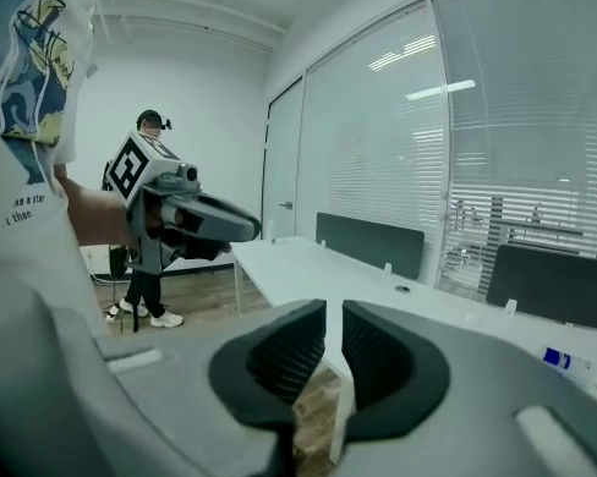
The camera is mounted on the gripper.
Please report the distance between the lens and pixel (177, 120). The z-distance from the camera to pixel (177, 120) is 6.3 ft.
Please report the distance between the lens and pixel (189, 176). The z-distance from the camera to pixel (189, 176) is 0.7 ft.
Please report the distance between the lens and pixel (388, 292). The z-distance from the camera to pixel (388, 292) is 2.3 ft.
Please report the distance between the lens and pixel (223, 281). The z-distance from the camera to pixel (223, 281) is 7.8 ft.
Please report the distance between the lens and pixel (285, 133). The z-distance from the camera to pixel (285, 133) is 5.9 ft.
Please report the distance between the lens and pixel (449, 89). The z-distance from the camera to pixel (449, 89) is 1.6 ft.
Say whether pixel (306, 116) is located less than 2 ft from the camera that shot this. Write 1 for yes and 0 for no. 0
